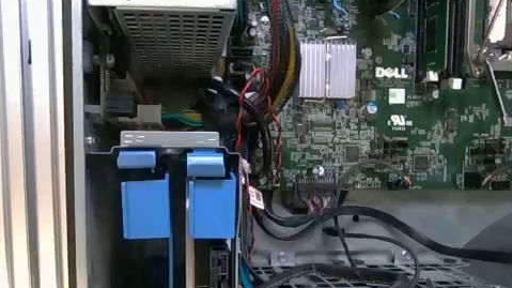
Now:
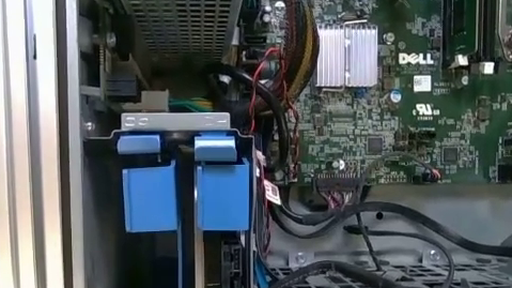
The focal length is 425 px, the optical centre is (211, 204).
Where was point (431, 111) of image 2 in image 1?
[404, 122]
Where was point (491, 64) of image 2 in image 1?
[459, 80]
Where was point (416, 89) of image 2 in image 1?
[391, 101]
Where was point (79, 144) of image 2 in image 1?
[83, 159]
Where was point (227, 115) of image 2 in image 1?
[216, 133]
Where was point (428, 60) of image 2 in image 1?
[402, 74]
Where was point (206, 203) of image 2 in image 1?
[197, 215]
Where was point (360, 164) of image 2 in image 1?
[338, 170]
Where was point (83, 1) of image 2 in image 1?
[85, 26]
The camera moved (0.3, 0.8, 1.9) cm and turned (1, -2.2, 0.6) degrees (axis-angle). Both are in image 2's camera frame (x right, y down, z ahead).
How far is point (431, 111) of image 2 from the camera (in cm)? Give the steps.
Match in image 1: (404, 122)
Lens distortion: small
Corrected for the turn = (404, 122) rotated by (-1, 2.2, -0.6) degrees = (423, 126)
Disparity in y = 126 - 111 = 15 px
Pixels from centre = 126 - 204 = -78 px
Depth = (focal length * move down - pixels from centre * move ahead) / disparity = (425 * 0.8 - (-78) * 1.9) / 15 = (340 - (-148.2)) / 15 = 488.2 / 15 = 32.5 cm
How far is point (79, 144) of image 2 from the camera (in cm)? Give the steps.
Match in image 1: (83, 159)
Lens distortion: small
Corrected for the turn = (83, 159) rotated by (-1, 2.2, -0.6) degrees = (100, 168)
Disparity in y = 168 - 144 = 24 px
Pixels from centre = 168 - 204 = -36 px
Depth = (focal length * move down - pixels from centre * move ahead) / disparity = (425 * 0.8 - (-36) * 1.9) / 24 = (340 - (-68.4)) / 24 = 408.4 / 24 = 17.0 cm
